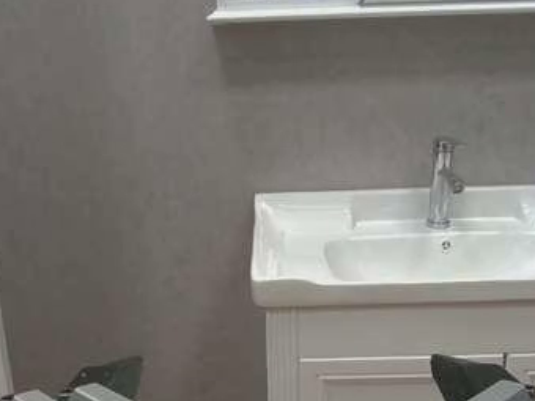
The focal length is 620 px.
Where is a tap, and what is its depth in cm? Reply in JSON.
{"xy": [447, 184], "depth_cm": 128.9}
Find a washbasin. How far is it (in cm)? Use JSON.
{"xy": [339, 247], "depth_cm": 125.8}
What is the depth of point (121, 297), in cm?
145.3
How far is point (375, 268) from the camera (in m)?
1.281
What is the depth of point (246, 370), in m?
1.497
